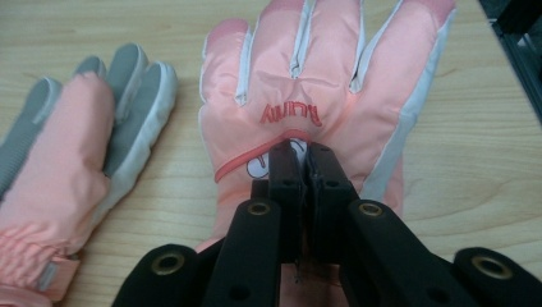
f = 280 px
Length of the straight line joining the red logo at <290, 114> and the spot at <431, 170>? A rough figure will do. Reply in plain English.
~0.11 m
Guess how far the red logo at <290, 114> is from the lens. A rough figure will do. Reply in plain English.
0.12 m.
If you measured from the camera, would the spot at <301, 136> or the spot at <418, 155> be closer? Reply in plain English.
Closer: the spot at <301, 136>
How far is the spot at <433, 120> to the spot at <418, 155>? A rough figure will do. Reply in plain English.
Roughly 0.03 m.
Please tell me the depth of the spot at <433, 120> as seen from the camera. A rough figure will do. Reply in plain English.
0.20 m or so.
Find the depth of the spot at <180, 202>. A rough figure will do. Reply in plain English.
I'd estimate 0.18 m.
